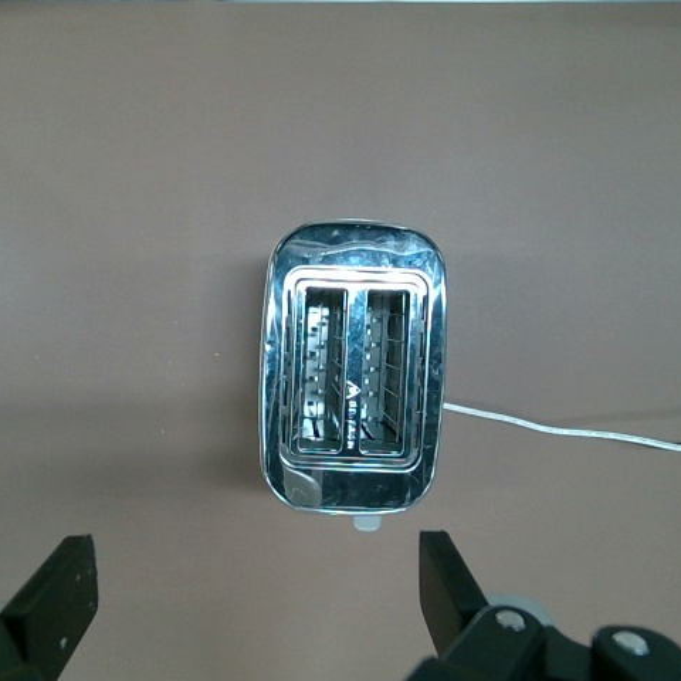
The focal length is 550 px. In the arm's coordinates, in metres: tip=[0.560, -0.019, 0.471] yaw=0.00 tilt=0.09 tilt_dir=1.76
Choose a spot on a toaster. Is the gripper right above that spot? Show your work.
Toaster: pixel (356, 383)
Spot straight below the gripper: (284, 404)
Offset right in the picture ≈ 0.061 m
Offset up in the picture ≈ 0.017 m
Picture right, in the arm's axes = (cos(yaw), sin(yaw)) = (cos(0.00), sin(0.00)) = (1.000, 0.000)
Picture up, in the arm's axes = (-sin(yaw), cos(yaw)) = (0.000, 1.000)
Move = offset right × picture right + offset up × picture up = 0.061 × (1.000, 0.000) + 0.017 × (0.000, 1.000) = (0.061, 0.017) m
New position = tip + move = (0.560, -0.019) + (0.061, 0.017) = (0.621, -0.002) m
Distance to move = √(0.061² + 0.017²) = 0.063 m
Lined up (within 0.02 m)? 0.063 ≥ 0.02, so no
